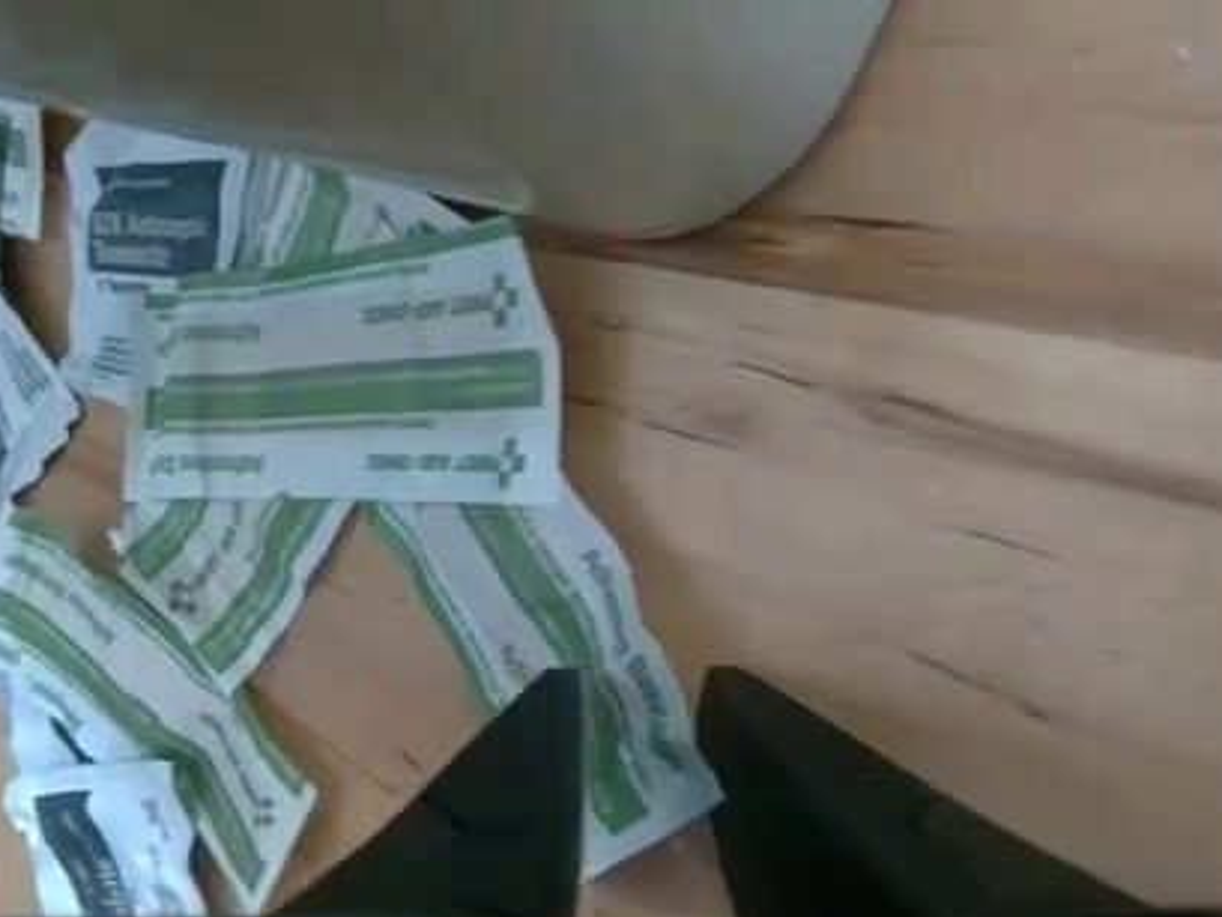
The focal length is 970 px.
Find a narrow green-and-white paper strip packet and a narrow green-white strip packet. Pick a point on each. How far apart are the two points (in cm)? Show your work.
Narrow green-and-white paper strip packet: pixel (524, 577), depth ≈ 12.3 cm
Narrow green-white strip packet: pixel (73, 631), depth ≈ 17.8 cm
Difference across the image ≈ 8.7 cm
Depth difference = 17.8 - 12.3 = 5.5 cm
Distance = √(difference across the image² + depth difference²) = √(8.7² + 5.5²) = 10.3 cm
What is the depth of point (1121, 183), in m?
0.087
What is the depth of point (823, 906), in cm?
7.1
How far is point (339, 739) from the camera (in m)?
0.148
